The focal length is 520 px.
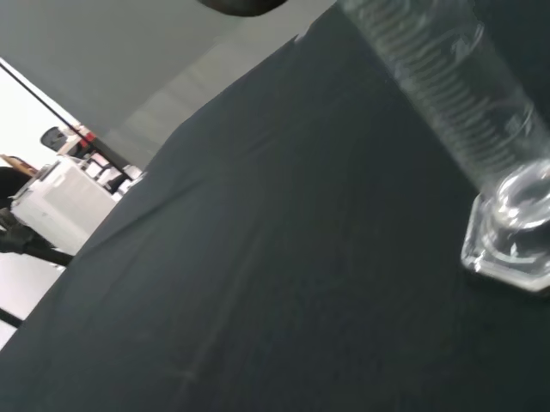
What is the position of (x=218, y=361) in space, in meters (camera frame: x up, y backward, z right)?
(-0.081, -0.274, -0.030)

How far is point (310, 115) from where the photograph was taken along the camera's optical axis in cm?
46.2

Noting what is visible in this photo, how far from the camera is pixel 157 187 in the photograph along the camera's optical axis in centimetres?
70.6

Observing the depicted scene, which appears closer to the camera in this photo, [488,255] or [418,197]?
[488,255]

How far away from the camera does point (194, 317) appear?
13.14 inches

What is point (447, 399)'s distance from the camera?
163 mm

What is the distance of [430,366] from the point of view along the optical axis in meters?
0.176

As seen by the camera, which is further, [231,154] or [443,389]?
[231,154]

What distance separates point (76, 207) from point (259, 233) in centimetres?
248.6

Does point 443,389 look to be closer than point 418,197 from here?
Yes

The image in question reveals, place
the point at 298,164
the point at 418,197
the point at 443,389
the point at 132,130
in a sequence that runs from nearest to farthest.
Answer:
1. the point at 443,389
2. the point at 418,197
3. the point at 298,164
4. the point at 132,130

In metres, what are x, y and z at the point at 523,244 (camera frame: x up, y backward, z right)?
(-0.013, -0.182, 0.085)

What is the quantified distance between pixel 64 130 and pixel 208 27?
460.4 cm

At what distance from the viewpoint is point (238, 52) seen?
6.252 ft

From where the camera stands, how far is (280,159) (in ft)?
1.422

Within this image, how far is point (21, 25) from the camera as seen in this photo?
87.82 inches

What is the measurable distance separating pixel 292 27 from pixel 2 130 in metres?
4.746

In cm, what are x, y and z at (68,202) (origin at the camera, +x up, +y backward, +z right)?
(1.9, -261.8, -103.5)

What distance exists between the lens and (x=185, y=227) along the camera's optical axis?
1.597 ft

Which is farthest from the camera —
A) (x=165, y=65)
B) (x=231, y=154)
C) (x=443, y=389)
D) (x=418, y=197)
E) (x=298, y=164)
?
(x=165, y=65)

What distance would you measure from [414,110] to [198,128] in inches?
20.82

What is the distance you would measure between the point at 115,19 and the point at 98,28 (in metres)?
0.110

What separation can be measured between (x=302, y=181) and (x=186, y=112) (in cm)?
191.6
